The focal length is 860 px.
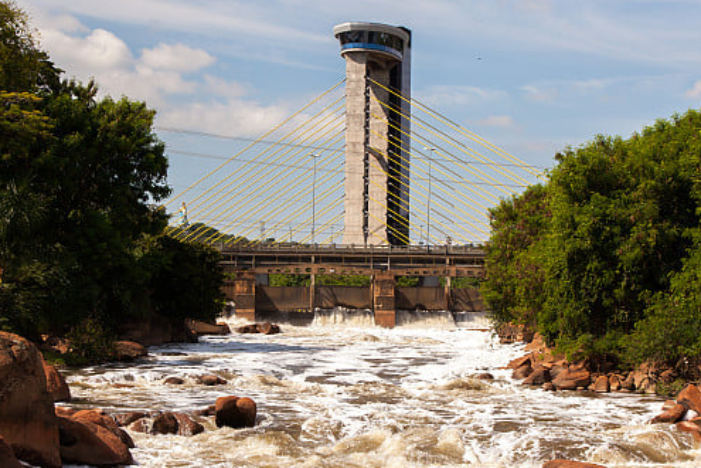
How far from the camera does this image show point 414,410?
20.3 meters

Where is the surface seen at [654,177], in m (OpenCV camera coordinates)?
(9.54, -1.74, 27.26)

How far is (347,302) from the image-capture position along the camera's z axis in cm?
6979

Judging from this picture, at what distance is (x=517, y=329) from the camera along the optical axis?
47.8 metres

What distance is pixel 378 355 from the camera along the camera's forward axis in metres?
38.1

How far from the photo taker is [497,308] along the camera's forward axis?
148 ft

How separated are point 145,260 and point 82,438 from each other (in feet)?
71.4

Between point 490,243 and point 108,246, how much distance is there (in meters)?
23.1

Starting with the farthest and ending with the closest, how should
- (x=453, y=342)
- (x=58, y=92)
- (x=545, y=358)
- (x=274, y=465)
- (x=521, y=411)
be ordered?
1. (x=453, y=342)
2. (x=58, y=92)
3. (x=545, y=358)
4. (x=521, y=411)
5. (x=274, y=465)

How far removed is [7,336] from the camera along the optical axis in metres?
13.8

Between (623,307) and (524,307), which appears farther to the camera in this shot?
(524,307)

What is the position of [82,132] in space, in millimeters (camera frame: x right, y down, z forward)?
(-10103, -3812, 32208)

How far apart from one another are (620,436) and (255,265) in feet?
184

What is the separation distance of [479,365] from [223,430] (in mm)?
18134

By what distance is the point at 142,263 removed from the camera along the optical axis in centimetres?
3486

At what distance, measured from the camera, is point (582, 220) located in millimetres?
27848

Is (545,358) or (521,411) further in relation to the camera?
(545,358)

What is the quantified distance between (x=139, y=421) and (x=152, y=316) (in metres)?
23.2

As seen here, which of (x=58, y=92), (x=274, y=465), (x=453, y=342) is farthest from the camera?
(x=453, y=342)

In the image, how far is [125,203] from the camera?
33.5 metres

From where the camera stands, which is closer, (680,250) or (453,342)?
(680,250)

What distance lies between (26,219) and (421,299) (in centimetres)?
4475

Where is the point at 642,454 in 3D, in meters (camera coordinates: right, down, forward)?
(5.38, 4.07, 15.82)
